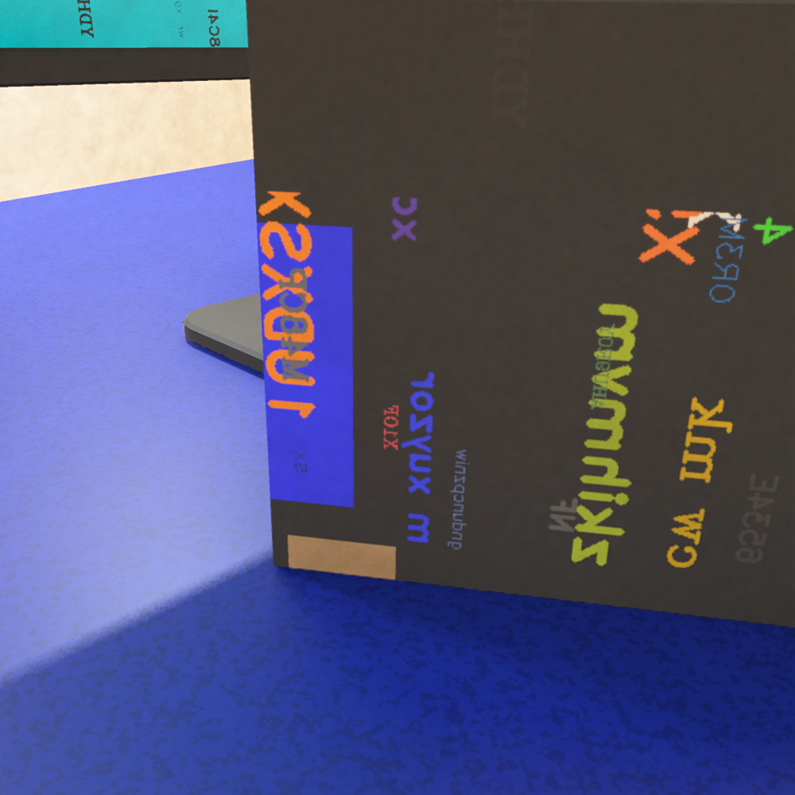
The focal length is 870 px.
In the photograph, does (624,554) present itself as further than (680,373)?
Yes

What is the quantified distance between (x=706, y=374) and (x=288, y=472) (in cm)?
11.5

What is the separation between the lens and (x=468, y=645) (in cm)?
22.6

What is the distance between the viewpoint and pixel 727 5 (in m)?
0.181

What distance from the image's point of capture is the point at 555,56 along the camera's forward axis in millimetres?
191

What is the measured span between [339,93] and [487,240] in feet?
0.160

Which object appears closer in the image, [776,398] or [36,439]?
[776,398]

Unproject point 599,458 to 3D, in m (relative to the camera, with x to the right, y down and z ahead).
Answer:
(0.053, 0.016, 0.226)

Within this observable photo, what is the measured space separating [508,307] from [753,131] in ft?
0.219

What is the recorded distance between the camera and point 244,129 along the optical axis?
11.210 feet

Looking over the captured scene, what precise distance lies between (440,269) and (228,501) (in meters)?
0.124

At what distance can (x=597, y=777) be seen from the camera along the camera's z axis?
0.187m

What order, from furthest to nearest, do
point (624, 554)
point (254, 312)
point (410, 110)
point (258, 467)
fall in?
1. point (254, 312)
2. point (258, 467)
3. point (624, 554)
4. point (410, 110)

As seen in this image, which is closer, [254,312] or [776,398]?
[776,398]

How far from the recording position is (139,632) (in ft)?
0.753

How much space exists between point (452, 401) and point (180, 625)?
9.4 cm

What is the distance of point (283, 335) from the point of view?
0.749 ft

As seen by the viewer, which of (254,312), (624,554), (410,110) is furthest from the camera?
(254,312)

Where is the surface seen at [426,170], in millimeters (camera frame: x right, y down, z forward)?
(7, -54, 205)

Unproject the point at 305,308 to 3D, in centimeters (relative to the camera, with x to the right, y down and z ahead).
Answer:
(-2.4, -2.3, 22.4)

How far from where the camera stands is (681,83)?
18.8cm

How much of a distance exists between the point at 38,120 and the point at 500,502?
2.966 m

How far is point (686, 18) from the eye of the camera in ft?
0.601
